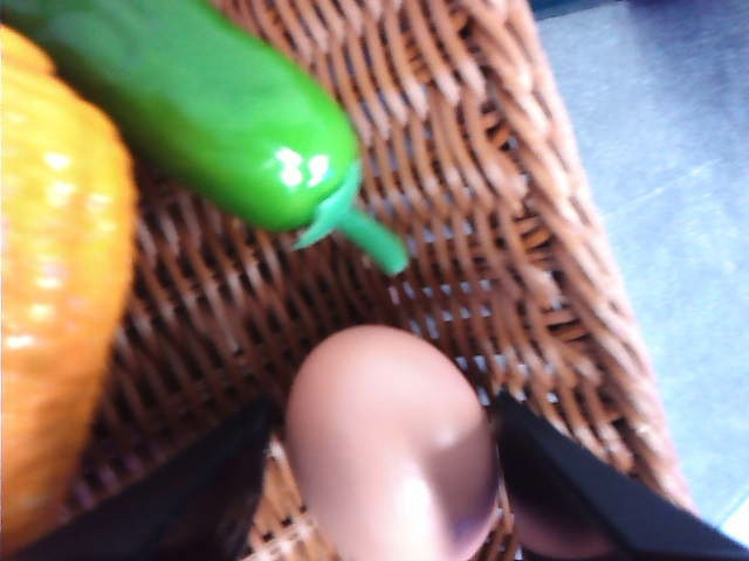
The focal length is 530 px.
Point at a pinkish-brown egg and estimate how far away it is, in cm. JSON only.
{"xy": [386, 451], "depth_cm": 9.7}
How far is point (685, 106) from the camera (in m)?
0.217
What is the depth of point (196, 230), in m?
0.124
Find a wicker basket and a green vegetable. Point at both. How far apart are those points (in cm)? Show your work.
Wicker basket: pixel (493, 177), depth ~ 10.8 cm
Green vegetable: pixel (211, 105), depth ~ 9.1 cm
Difference in the image plane ~ 5.2 cm
Depth difference = 10.8 - 9.1 = 1.7 cm
Distance = sqrt(difference in the image plane**2 + depth difference**2) = sqrt(5.2**2 + 1.7**2) = 5.5 cm
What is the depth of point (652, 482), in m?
0.119
